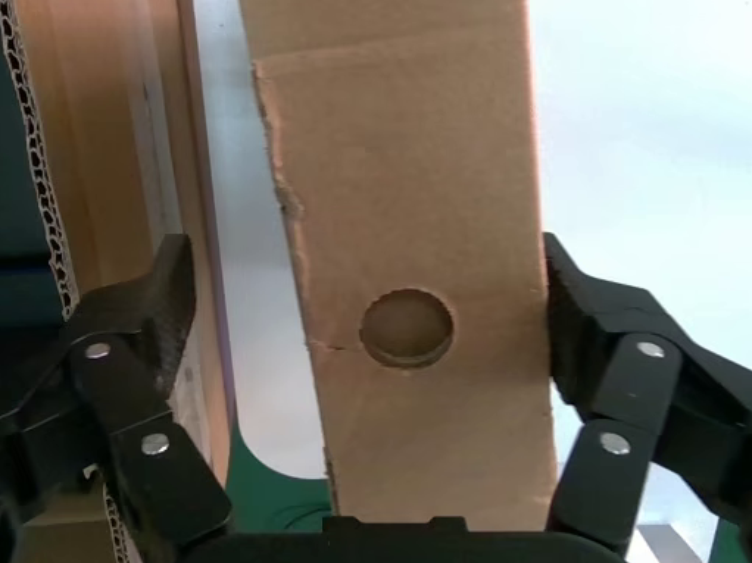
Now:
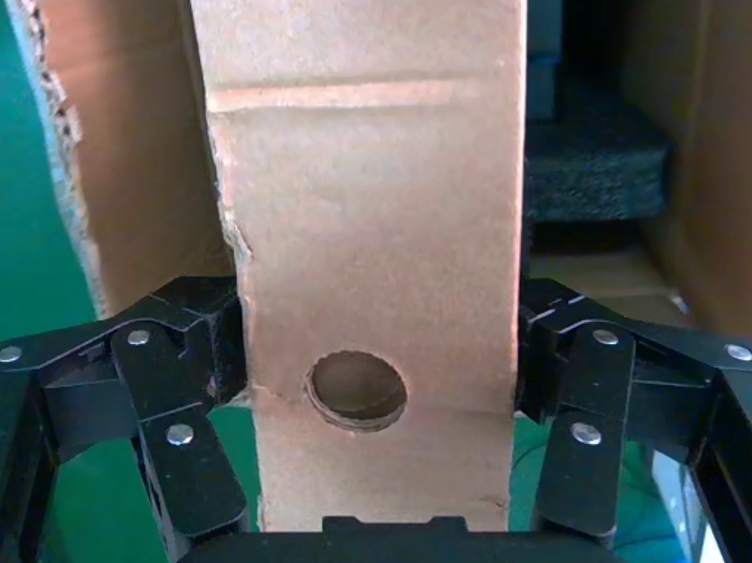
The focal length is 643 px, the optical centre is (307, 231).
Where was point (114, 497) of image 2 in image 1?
out of view
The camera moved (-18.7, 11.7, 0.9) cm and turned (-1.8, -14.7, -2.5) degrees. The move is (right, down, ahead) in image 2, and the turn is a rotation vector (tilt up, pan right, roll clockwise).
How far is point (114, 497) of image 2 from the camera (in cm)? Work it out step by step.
Same point in image 1: out of view, so can't triangulate
Depth by eye ≈ 156.4 cm
